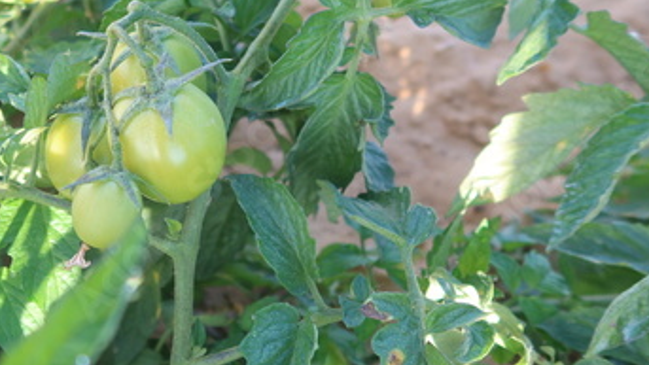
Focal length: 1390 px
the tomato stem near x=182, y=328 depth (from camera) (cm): 73.6
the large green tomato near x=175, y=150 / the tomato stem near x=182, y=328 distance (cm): 12.1
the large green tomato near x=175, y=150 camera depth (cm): 65.6
